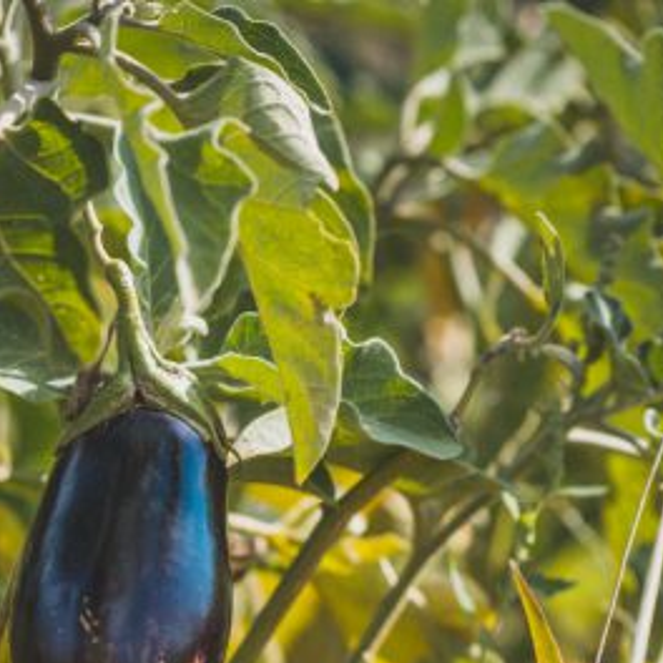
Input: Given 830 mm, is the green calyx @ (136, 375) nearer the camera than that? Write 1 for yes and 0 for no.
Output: 0
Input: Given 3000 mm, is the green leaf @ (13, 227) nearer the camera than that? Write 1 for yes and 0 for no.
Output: 1
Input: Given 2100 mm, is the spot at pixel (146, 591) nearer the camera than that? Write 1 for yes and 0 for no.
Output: 1
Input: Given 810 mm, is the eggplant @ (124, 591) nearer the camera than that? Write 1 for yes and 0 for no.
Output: 0
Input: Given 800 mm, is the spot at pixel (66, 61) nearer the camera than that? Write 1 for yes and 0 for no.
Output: 0
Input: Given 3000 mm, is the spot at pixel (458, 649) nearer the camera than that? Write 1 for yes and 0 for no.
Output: 1
